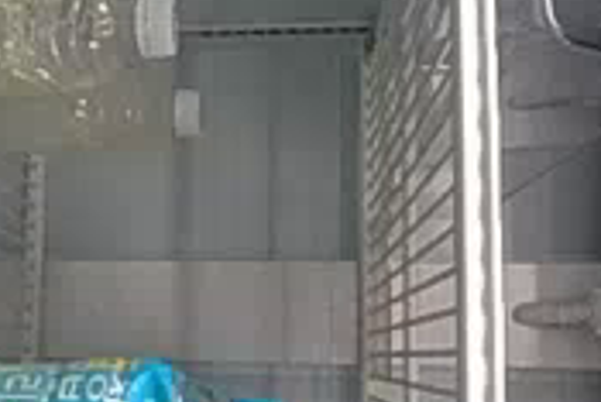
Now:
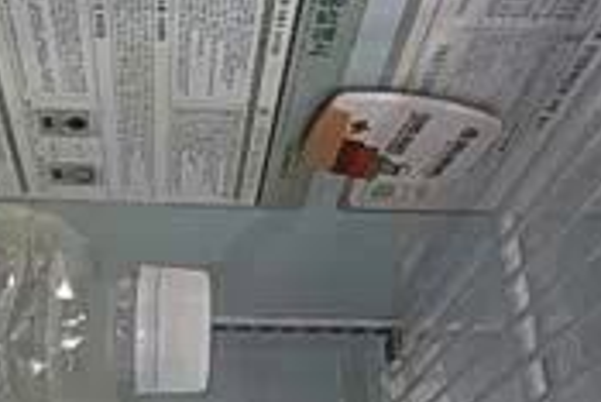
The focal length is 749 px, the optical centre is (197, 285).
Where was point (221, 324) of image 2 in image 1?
[241, 30]
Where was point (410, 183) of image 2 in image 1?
out of view
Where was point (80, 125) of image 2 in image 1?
out of view
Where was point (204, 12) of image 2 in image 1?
out of view
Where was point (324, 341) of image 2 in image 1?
[322, 40]
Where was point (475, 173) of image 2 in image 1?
out of view
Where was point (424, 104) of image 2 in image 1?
out of view
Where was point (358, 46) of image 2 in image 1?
out of view
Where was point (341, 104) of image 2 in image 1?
out of view
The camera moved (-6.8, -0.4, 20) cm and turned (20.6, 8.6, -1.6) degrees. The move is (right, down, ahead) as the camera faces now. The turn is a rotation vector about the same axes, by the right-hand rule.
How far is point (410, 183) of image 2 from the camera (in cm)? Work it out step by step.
In image 1: out of view, so can't triangulate
Estimated depth ≈ 30.7 cm
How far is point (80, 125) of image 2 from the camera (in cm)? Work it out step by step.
In image 1: out of view, so can't triangulate
Estimated depth ≈ 28.4 cm
